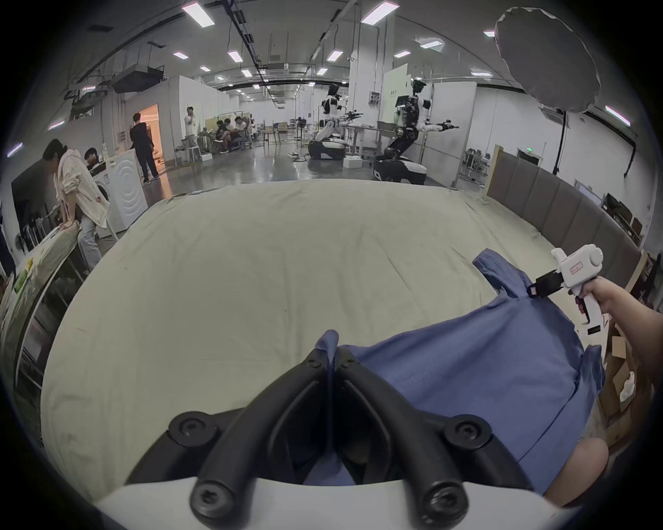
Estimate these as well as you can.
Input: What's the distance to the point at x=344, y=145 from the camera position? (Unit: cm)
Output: About 344.1 centimetres from the camera.
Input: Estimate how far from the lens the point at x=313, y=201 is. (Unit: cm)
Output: Roughly 60.7 centimetres.
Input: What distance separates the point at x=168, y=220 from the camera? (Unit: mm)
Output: The depth is 510 millimetres.
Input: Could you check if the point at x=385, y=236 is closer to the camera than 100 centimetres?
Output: Yep.
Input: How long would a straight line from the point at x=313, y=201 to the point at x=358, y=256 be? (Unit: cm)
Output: Estimated: 30.8 centimetres.
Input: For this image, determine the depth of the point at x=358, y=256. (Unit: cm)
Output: Close to 39.0 centimetres.
